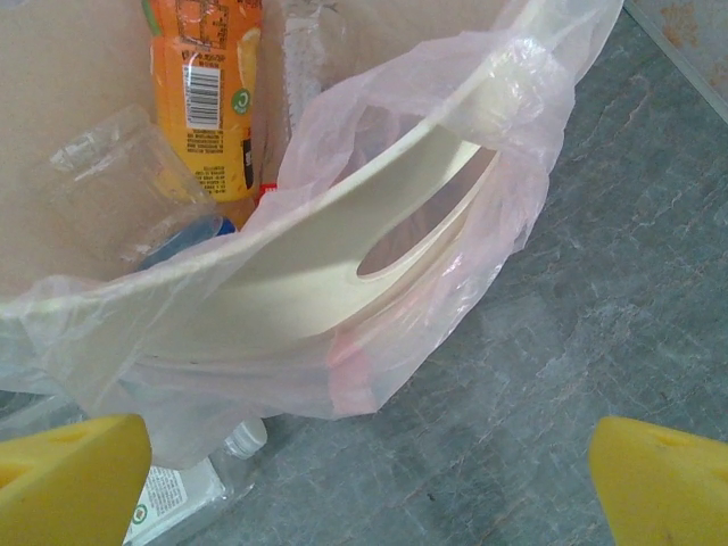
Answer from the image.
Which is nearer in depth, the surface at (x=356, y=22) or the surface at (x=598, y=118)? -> surface at (x=356, y=22)
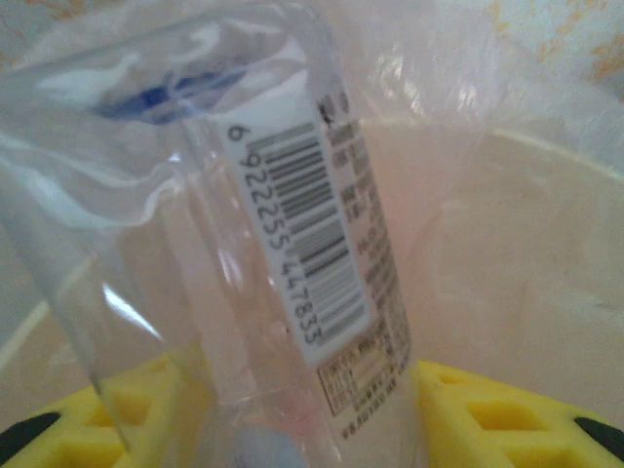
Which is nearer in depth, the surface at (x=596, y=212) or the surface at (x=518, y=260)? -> surface at (x=596, y=212)
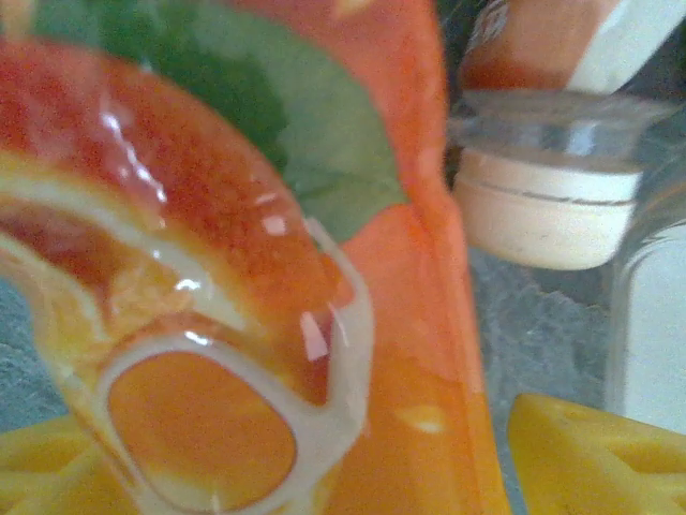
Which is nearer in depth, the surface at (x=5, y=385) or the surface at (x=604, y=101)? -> surface at (x=604, y=101)
